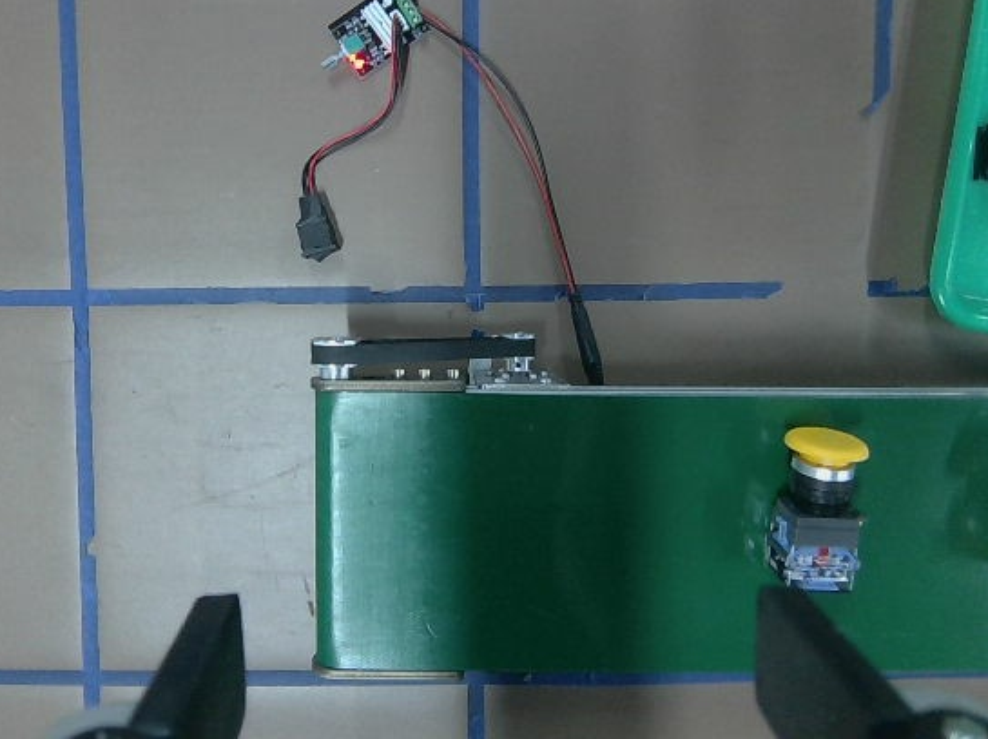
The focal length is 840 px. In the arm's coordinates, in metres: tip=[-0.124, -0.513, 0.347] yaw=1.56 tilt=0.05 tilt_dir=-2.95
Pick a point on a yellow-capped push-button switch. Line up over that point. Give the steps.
Yellow-capped push-button switch: at (823, 448)
Spot straight below the gripper: (456, 384)
Offset right in the image ≈ 0.185 m
Offset up in the image ≈ -0.031 m
Image right, in the arm's axes = (cos(yaw), sin(yaw)) = (cos(1.56), sin(1.56)) = (0.011, 1.000)
Image up, in the arm's axes = (-sin(yaw), cos(yaw)) = (-1.000, 0.011)
Move = offset right × image right + offset up × image up = 0.185 × (0.011, 1.000) + (-0.031) × (-1.000, 0.011) = (0.033, 0.185) m
Target = tip + move = (-0.124, -0.513) + (0.033, 0.185) = (-0.091, -0.328) m
Distance to move = √(0.033² + 0.185²) = 0.188 m
Lined up already (within 0.02 m)? 0.188 ≥ 0.02, so no
